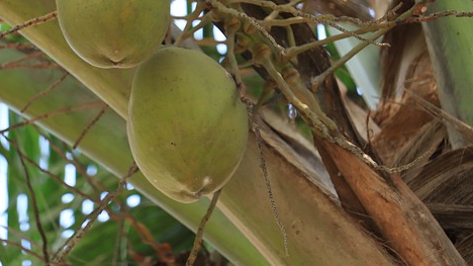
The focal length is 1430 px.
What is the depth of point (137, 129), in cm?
215.1
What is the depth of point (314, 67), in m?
2.689
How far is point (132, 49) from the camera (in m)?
2.086
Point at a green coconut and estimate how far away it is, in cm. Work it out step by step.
Pixel: (186, 123)
Opposite edges: (172, 47), (196, 198)
Size in the image = sqrt((196 - 172)**2 + (198 - 47)**2) = 153 px
True size ~ 23.0 cm
Distance from the camera = focal length * true size / size in the image = 1430 * 23.0 / 153 = 215.0 cm
